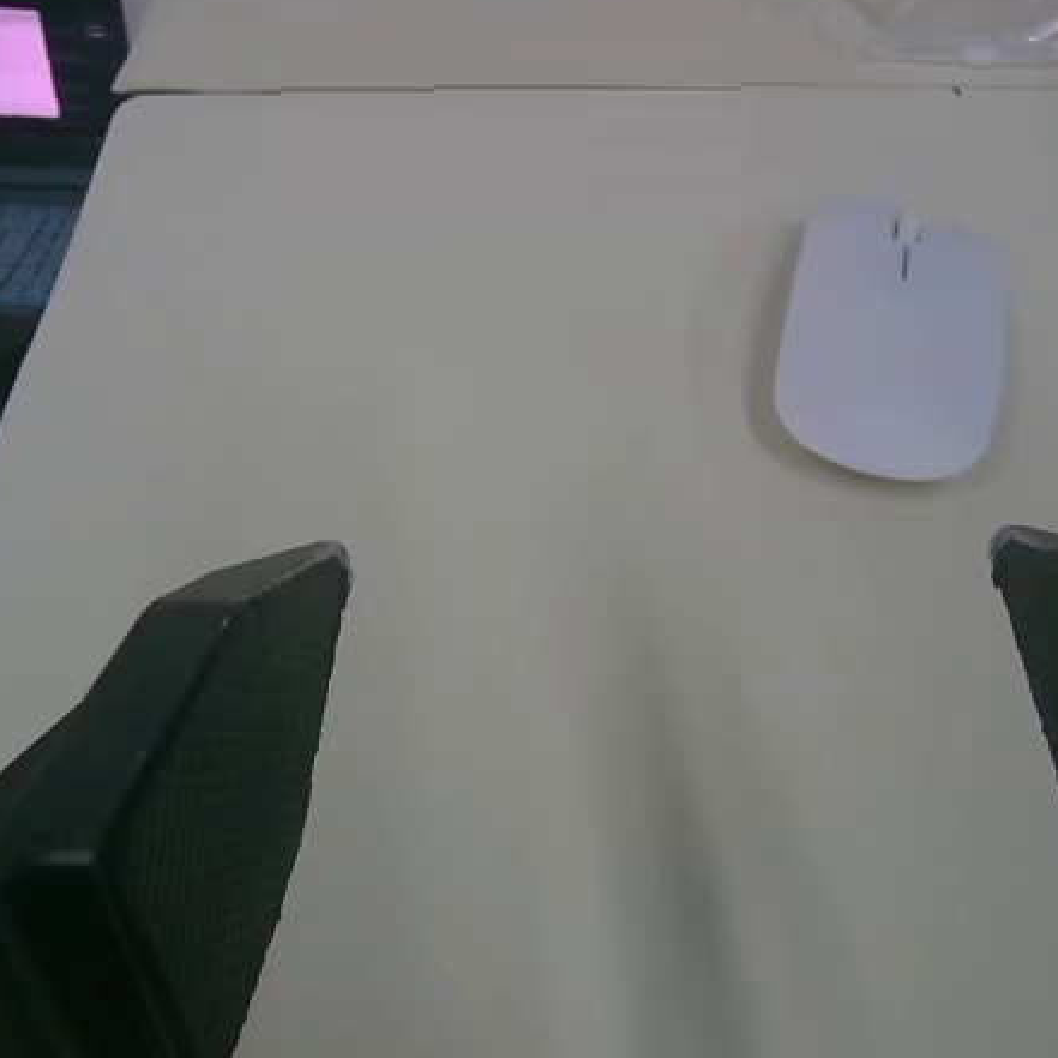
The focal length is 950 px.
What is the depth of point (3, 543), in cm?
20.4
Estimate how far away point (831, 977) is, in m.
0.15
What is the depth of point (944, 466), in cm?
22.4
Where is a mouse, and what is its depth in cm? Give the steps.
Location: (893, 344)
Edges: (784, 321), (1003, 365)
Apparent span = sqrt((1003 - 784)**2 + (365 - 321)**2) = 223 px
Real span ~ 5.8 cm
Distance = focal length * real span / apparent span = 950 * 5.8 / 223 = 24.7 cm
